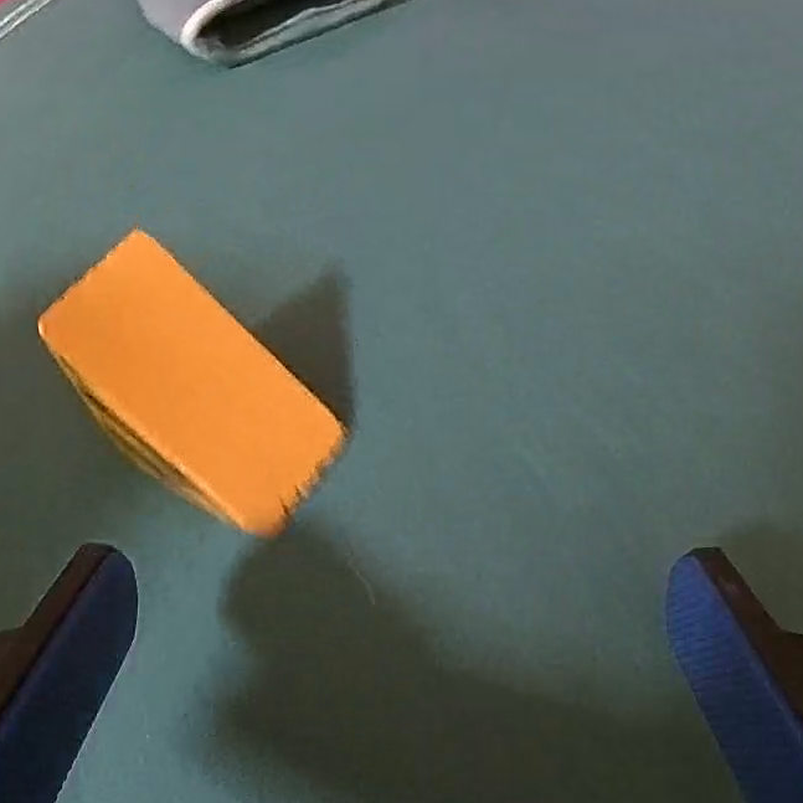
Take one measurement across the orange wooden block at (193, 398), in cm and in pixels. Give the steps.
True size ≈ 6.0 cm
Endpoints: (76, 283), (299, 501)
Size in the image = sqrt((299 - 76)^2 + (501 - 283)^2) = 312 px
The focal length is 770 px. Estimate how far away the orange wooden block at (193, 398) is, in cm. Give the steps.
Depth = focal length * true size / size in the image = 770 * 6.0 / 312 = 14.8 cm
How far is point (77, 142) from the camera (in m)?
0.257
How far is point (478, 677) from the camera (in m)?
0.120
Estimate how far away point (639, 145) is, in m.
0.208
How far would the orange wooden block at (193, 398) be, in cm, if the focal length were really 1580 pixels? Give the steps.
Depth = focal length * true size / size in the image = 1580 * 6.0 / 312 = 30.4 cm
